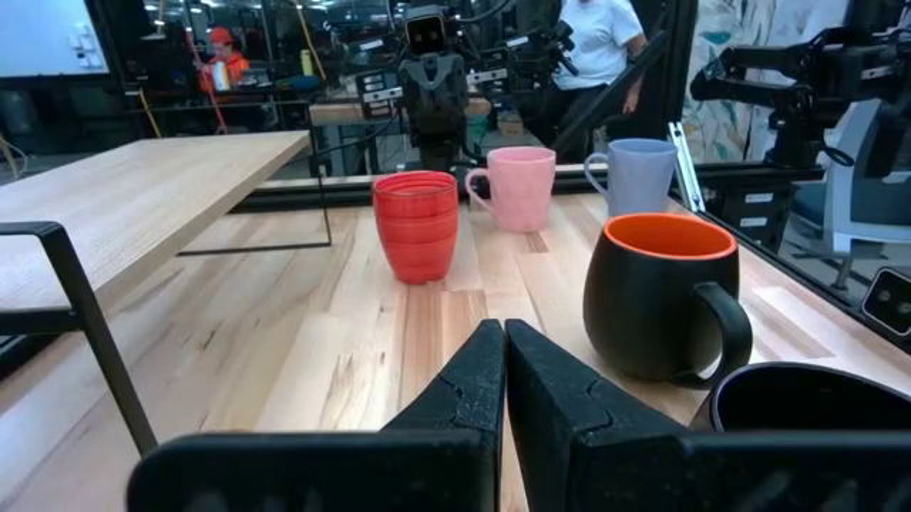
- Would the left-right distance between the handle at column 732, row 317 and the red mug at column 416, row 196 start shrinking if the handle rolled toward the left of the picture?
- yes
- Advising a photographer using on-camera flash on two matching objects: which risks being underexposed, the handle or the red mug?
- the red mug
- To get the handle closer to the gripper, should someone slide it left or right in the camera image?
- left
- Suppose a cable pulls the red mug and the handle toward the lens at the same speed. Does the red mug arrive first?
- no
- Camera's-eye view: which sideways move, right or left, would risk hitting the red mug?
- left
